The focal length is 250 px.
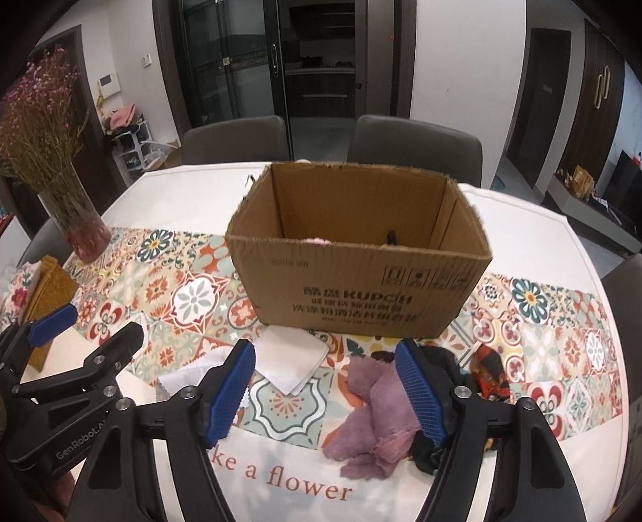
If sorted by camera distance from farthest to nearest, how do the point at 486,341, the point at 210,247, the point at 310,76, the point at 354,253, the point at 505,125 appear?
1. the point at 310,76
2. the point at 505,125
3. the point at 210,247
4. the point at 486,341
5. the point at 354,253

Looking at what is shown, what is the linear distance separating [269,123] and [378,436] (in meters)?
0.725

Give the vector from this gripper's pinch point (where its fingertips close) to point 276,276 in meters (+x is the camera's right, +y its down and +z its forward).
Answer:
(-0.045, -0.037, 0.095)

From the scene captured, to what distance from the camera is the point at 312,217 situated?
34.3 centimetres

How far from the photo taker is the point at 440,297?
0.216 meters

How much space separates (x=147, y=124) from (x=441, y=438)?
7.366 ft

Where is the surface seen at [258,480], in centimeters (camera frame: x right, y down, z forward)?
(-7.3, 22.3, 19.5)

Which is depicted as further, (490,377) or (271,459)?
(490,377)

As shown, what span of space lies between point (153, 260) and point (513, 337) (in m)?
0.645

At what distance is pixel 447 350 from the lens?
26.5 cm

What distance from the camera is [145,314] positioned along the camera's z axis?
327 millimetres

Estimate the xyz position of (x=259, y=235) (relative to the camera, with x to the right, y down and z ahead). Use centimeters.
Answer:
(-7.5, -4.7, 27.6)

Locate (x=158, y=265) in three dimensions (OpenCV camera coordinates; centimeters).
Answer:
(-31.7, -2.1, 39.6)

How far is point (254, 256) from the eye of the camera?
207 mm

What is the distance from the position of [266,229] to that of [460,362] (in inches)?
11.79

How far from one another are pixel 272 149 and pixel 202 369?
59.3 cm

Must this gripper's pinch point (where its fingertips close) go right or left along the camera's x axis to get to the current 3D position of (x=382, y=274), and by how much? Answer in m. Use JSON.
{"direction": "right", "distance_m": 0.046}

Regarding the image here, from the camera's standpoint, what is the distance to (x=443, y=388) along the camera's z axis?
78mm

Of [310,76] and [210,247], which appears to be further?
[310,76]

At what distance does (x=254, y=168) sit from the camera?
600 mm

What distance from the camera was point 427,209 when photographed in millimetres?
305

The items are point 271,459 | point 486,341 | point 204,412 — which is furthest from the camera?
point 486,341

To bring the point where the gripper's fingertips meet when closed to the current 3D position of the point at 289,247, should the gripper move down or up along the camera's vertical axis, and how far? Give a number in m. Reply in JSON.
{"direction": "up", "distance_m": 0.060}

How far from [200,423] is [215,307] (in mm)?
297

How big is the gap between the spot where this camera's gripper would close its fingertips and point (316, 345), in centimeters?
16.8

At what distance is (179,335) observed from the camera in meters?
0.307

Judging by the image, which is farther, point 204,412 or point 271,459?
point 271,459
